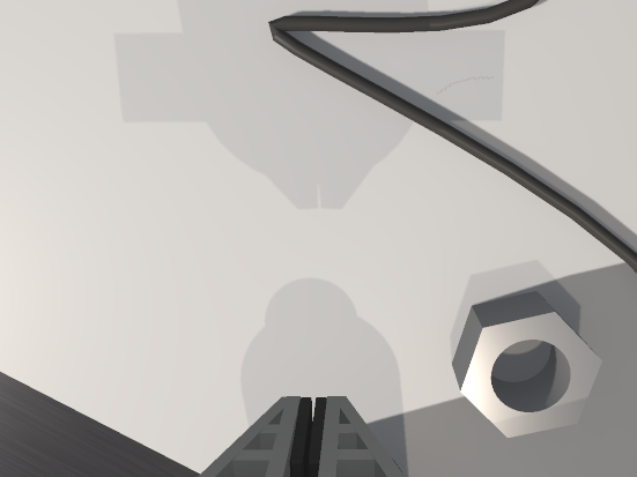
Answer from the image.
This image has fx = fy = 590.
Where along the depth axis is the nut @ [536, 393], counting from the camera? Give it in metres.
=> around 0.192 metres
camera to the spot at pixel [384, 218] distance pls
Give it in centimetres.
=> around 19.4 centimetres
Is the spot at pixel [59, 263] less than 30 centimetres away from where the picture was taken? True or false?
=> true
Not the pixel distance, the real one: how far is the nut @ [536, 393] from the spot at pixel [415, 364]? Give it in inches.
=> around 1.6 inches
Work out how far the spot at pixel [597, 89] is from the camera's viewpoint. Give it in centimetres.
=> around 17.9 centimetres
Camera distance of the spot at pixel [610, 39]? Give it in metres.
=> around 0.175 metres
